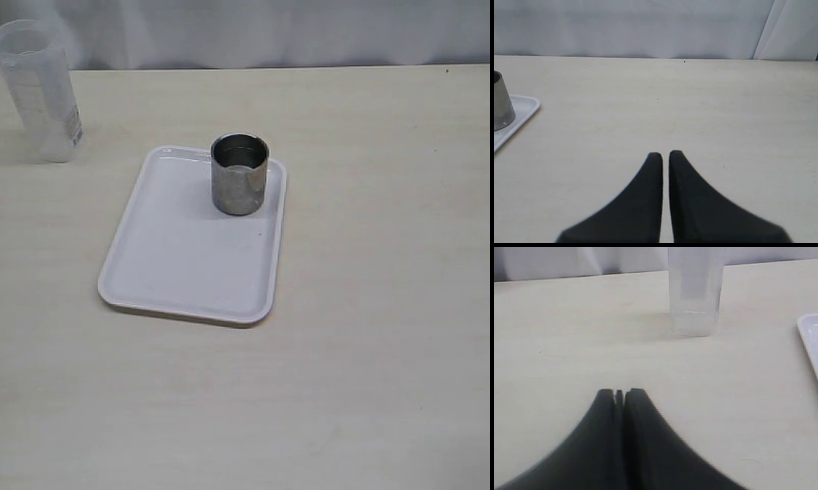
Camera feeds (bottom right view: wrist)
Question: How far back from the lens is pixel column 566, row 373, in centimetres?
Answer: 43.7 centimetres

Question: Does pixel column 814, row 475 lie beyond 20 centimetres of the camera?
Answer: yes

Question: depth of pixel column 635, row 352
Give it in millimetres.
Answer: 466 millimetres

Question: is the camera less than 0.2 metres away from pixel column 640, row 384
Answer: no

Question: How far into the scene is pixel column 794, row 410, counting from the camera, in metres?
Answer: 0.385 metres

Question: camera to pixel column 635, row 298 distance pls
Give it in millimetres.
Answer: 582 millimetres

